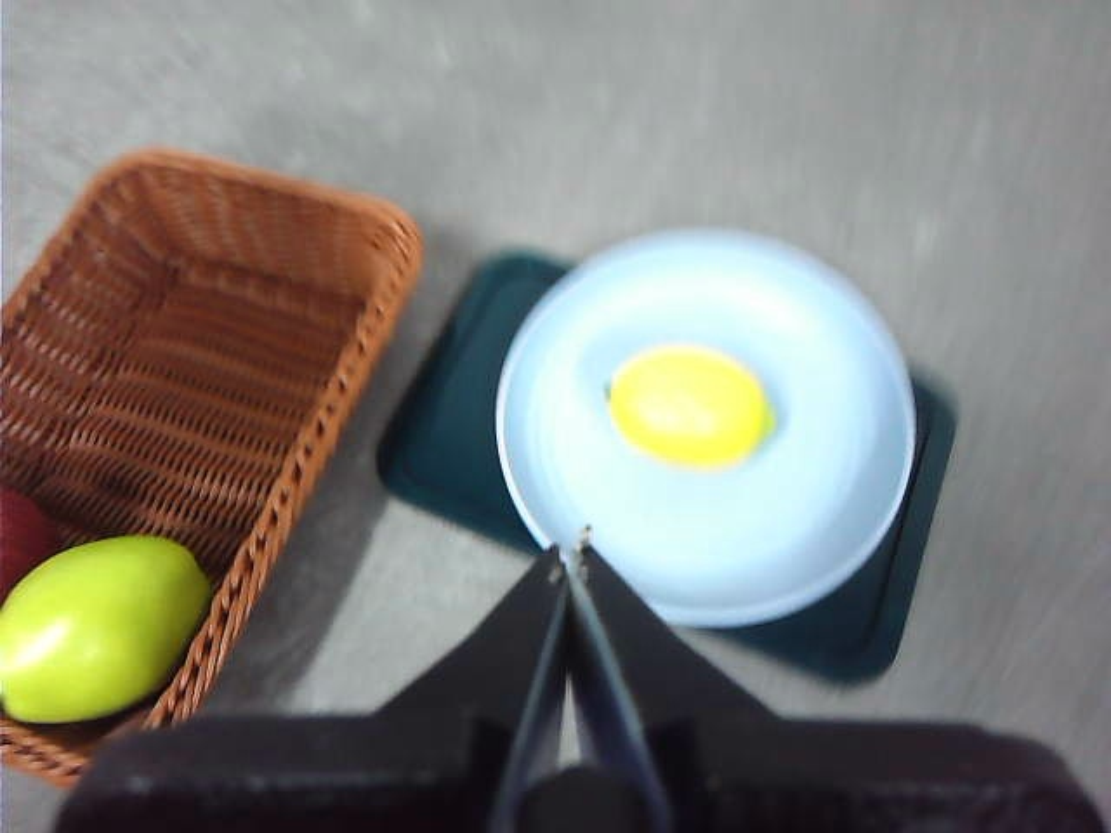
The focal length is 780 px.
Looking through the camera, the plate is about 369 millimeters away.
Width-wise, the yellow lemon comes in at 72 millimeters.
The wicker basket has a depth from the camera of 439 millimeters.
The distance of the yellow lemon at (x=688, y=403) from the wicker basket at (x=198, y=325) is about 279 millimeters.
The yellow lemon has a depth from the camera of 347 millimeters.
